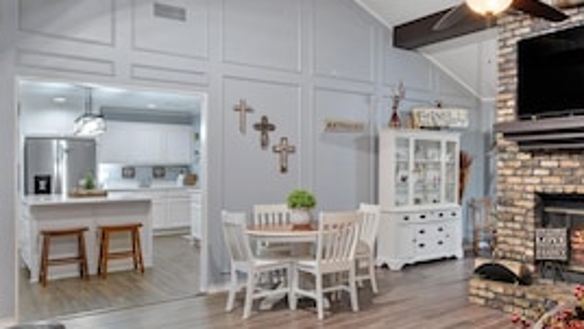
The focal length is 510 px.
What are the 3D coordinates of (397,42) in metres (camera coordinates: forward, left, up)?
(7.07, -1.55, 1.73)

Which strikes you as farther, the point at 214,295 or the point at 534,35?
the point at 214,295

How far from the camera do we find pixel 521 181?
452 cm

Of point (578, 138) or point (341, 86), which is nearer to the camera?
point (578, 138)

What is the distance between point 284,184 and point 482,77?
3519 millimetres

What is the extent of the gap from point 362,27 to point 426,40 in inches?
34.2

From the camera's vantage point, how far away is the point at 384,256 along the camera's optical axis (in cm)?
666

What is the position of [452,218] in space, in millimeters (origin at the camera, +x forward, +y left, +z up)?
(6910, -2326, -780)

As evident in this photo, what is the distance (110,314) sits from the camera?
206 inches

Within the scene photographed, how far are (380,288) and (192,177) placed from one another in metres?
6.16

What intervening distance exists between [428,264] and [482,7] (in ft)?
15.2

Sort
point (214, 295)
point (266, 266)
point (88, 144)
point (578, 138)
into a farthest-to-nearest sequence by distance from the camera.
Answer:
point (88, 144)
point (214, 295)
point (266, 266)
point (578, 138)

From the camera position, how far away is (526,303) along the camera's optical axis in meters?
3.92

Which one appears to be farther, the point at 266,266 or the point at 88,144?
the point at 88,144

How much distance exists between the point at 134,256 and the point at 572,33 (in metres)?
6.03

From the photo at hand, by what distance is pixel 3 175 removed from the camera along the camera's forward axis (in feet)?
17.2

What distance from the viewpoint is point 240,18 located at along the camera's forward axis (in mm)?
6089

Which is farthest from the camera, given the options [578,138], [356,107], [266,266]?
[356,107]

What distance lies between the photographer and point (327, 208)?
21.9ft

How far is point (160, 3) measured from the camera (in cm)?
578

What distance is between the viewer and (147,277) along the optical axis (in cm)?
687

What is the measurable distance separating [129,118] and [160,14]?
5.15 meters

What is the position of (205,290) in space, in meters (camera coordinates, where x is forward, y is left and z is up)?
(5.87, 0.79, -1.35)
